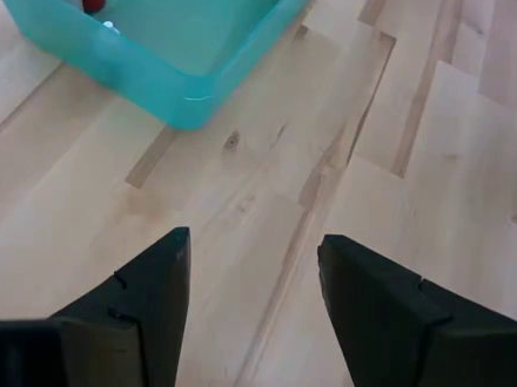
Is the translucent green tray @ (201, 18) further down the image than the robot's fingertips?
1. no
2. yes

1.

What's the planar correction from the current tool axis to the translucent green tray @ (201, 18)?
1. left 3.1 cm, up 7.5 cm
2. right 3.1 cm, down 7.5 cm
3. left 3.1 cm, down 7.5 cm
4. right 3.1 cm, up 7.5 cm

1.

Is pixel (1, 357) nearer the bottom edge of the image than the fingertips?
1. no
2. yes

2.

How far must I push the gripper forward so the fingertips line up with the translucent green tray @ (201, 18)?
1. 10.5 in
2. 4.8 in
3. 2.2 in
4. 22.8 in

1.

